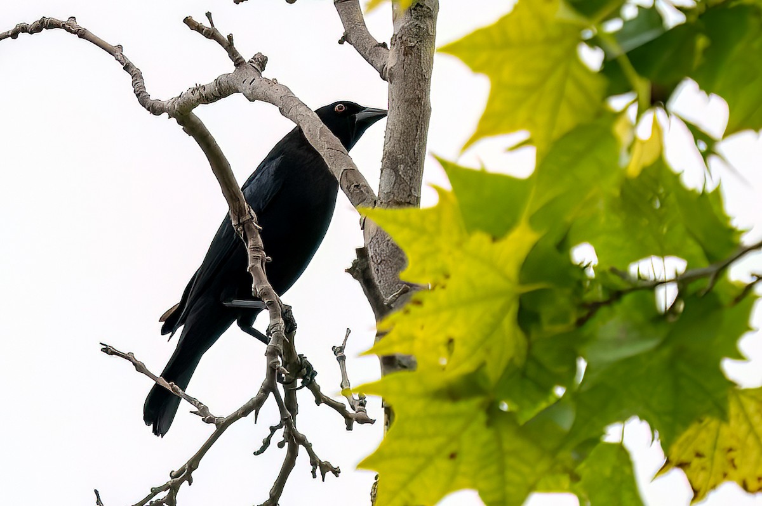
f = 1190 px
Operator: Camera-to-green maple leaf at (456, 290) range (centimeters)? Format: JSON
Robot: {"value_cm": 57.5}
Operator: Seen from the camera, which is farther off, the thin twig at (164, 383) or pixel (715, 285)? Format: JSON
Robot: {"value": "thin twig at (164, 383)"}
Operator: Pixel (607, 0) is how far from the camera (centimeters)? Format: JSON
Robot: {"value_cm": 56.4}
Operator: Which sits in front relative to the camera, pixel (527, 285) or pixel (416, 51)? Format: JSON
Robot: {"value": "pixel (527, 285)"}
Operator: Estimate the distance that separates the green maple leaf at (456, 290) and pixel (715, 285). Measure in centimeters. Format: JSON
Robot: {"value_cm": 12.6}
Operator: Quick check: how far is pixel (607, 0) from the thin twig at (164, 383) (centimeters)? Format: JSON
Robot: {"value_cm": 49.0}
